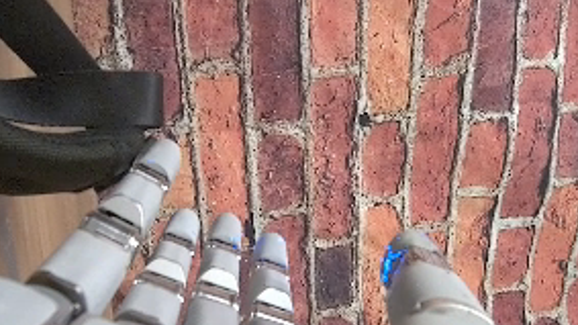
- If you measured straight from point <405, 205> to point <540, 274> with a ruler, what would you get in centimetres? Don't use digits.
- twenty-five centimetres
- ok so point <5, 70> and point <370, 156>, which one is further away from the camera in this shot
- point <370, 156>
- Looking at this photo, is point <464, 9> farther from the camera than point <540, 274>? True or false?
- false
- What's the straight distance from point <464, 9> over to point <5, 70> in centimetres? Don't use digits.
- fifty centimetres
